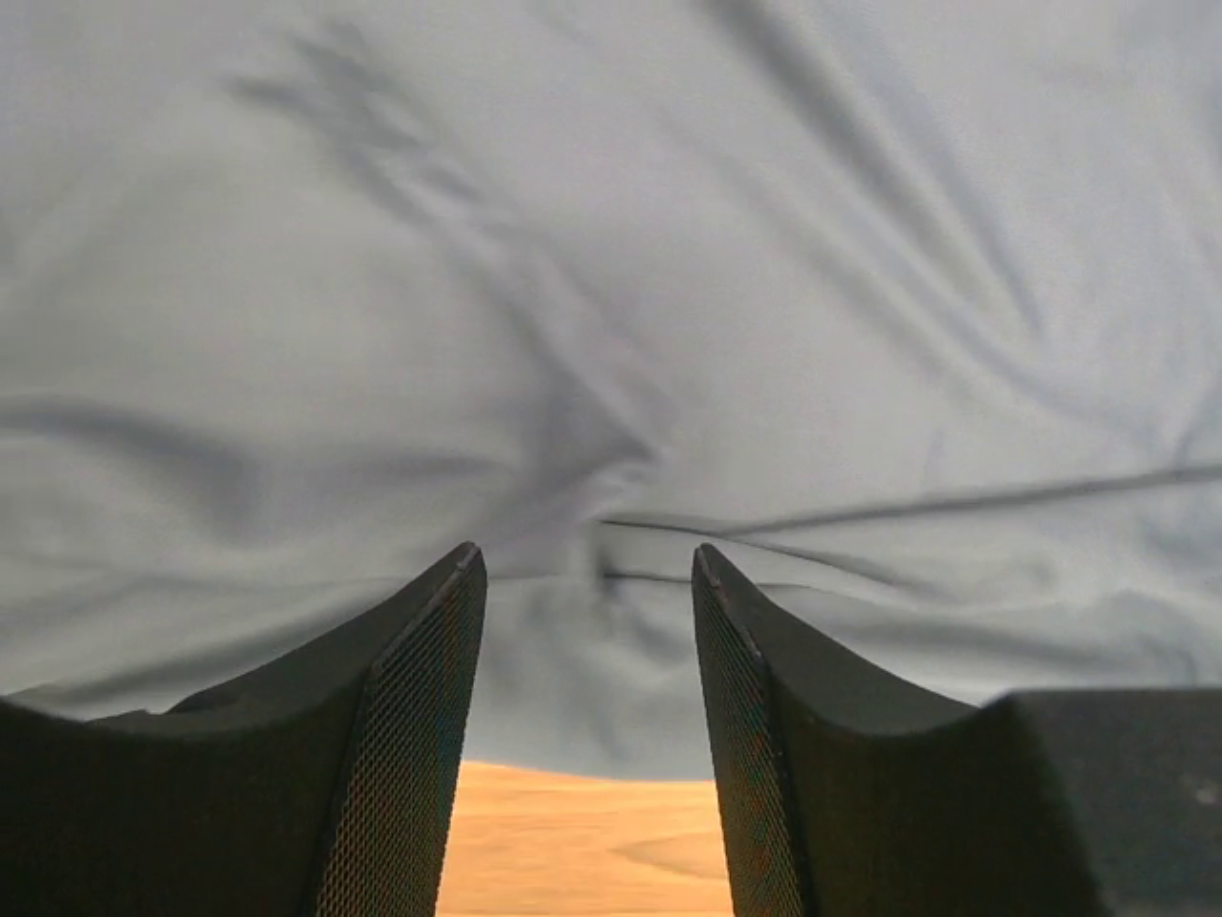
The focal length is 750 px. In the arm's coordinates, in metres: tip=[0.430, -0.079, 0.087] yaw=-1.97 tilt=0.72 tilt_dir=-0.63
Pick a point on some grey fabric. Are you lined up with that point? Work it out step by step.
Grey fabric: at (833, 291)
Going straight down, the gripper lands at: (547, 490)
Gap right in the picture ≈ 0.085 m
Gap up in the picture ≈ 0.056 m
Picture right, in the arm's axes = (cos(yaw), sin(yaw)) = (cos(-1.97), sin(-1.97)) = (-0.389, -0.921)
Picture up, in the arm's axes = (-sin(yaw), cos(yaw)) = (0.921, -0.389)
Move = gap right × picture right + gap up × picture up = 0.085 × (-0.389, -0.921) + 0.056 × (0.921, -0.389) = (0.019, -0.100) m
New position = tip + move = (0.430, -0.079) + (0.019, -0.100) = (0.449, -0.179) m
Distance to move = √(0.019² + (-0.100)²) = 0.102 m
Lined up (within 0.02 m)? 0.102 ≥ 0.02, so no
